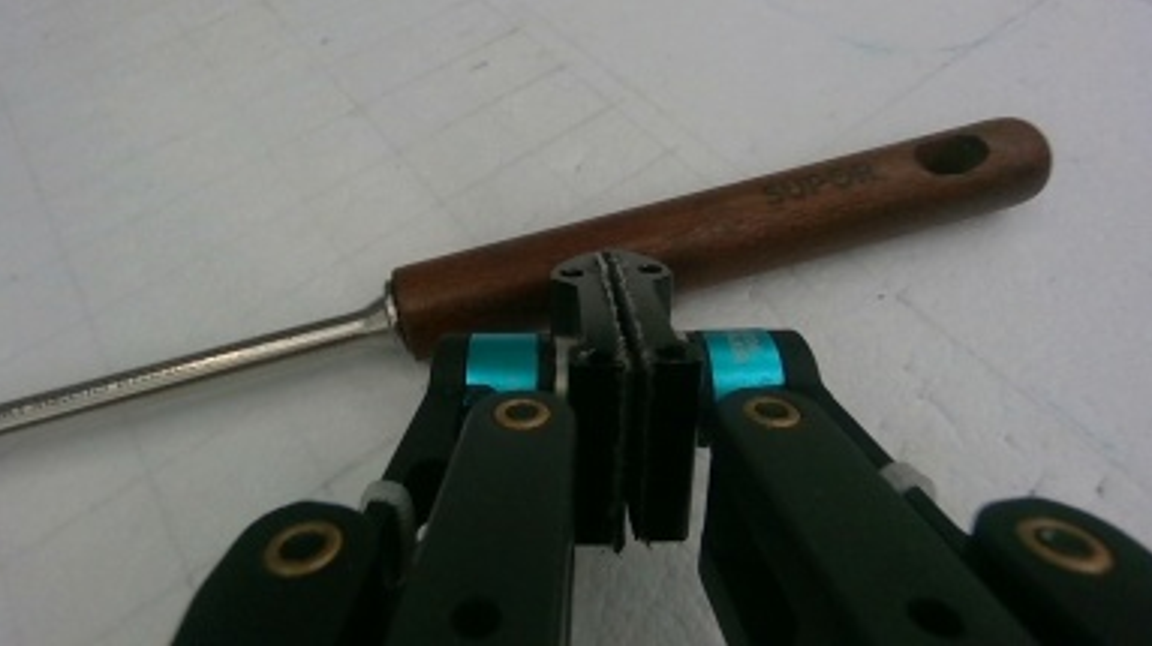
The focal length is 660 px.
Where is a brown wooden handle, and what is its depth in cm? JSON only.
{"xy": [780, 217], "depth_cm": 11.7}
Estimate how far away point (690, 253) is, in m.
0.110
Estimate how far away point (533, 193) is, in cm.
13.9
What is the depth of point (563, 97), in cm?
15.5
